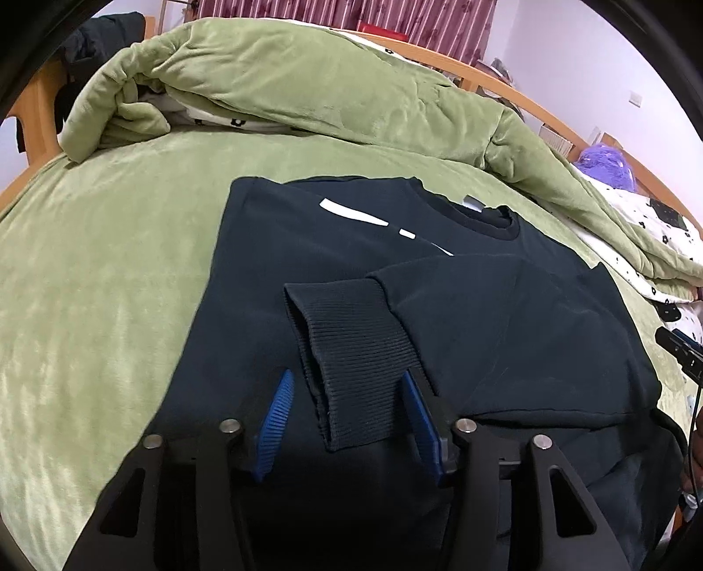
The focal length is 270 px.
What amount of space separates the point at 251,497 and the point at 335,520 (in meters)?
0.038

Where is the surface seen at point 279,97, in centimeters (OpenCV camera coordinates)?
(-11.3, -34.6, 34.1)

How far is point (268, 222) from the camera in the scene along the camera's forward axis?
18.4cm

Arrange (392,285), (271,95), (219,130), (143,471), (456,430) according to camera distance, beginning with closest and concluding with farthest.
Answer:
(143,471)
(456,430)
(392,285)
(271,95)
(219,130)

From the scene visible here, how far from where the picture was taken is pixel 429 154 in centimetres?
41.6

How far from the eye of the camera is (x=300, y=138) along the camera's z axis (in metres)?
0.376

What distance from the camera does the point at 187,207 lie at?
0.221 m

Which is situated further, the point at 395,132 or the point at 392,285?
the point at 395,132

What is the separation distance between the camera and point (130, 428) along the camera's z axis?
10.2 centimetres

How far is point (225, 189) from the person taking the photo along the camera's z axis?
0.822ft

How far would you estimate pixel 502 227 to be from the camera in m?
0.293

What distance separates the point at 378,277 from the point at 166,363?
13.8cm

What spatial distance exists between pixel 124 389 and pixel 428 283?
19.9 cm

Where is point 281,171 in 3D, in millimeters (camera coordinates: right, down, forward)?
(-80, -162, 292)

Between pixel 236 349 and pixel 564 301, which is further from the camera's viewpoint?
pixel 564 301

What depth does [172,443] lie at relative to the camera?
65 millimetres

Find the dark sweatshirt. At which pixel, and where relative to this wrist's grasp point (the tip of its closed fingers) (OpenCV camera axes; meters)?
(272, 246), offset (-0.050, -0.074, 0.042)
